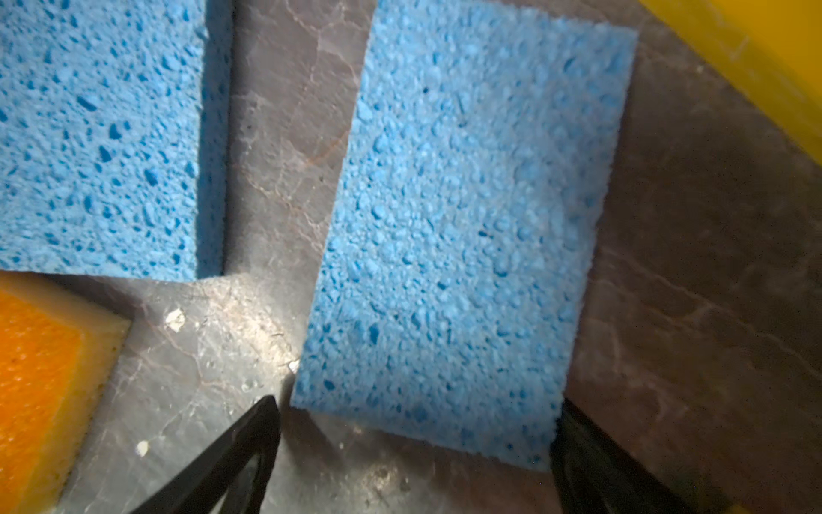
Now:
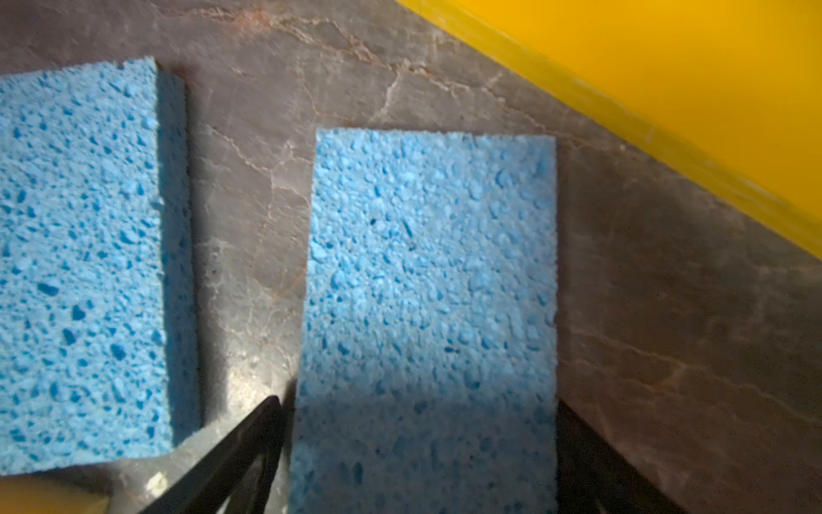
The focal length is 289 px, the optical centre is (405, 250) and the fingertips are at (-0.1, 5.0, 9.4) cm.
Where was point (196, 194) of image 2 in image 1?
[239, 43]
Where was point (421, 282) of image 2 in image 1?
[466, 162]
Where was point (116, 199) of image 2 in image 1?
[160, 21]
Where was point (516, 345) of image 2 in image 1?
[552, 241]
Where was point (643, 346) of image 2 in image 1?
[673, 279]
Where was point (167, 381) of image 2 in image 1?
[196, 214]
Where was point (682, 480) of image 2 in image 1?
[681, 411]
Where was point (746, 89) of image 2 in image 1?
out of view
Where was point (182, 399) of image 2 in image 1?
[208, 239]
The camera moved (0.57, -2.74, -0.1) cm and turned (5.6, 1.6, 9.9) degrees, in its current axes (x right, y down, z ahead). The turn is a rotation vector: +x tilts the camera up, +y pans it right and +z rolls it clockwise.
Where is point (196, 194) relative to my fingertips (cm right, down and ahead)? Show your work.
In image 1: (239, 43)
Lens distortion: small, but non-square pixels can throw off triangulation
Estimated depth: about 10.7 cm
Right of the camera: about -7.8 cm
Down from the camera: about -1.9 cm
Offset = (right, down, depth) - fingertips = (-7.8, -1.9, 10.7) - (-0.1, 5.0, 9.4) = (-7.7, -6.9, 1.3) cm
Between the fingers? no
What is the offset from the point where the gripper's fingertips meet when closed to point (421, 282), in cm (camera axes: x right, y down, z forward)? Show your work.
In image 1: (466, 162)
Lens distortion: small
With the camera's turn undone = (466, 162) rotated by (-5.6, -1.6, -9.9) degrees = (443, 184)
Parallax in y = 184 - 282 = -98 px
Pixels from centre = 184 - 250 = -66 px
Depth = (focal length * move down - pixels from centre * move ahead) / parallax = (289 * (-2.74) - (-66) * (-0.1)) / (-98) = (-791.86 - 6.6) / (-98) = -798.46 / (-98) = 8.1 cm
Right of the camera = (x - centre x) * depth / focal length = (421 - 405) * 8.1 / 289 = 0.4 cm
Down from the camera = (y - centre y) * depth / focal length = (282 - 250) * 8.1 / 289 = 0.9 cm
Offset = (right, down, depth) - fingertips = (0.4, 0.9, 8.1) - (-0.1, 5.0, 9.4) = (0.5, -4.1, -1.3) cm
Between the fingers? no
